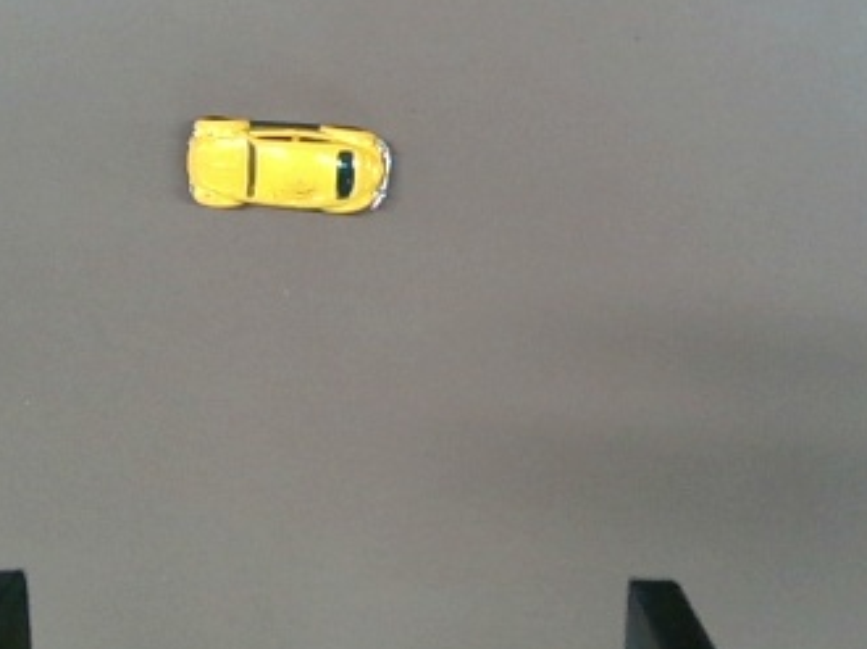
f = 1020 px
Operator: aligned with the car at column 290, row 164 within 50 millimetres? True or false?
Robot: false
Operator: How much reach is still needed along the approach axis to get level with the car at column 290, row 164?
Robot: 37.6 centimetres
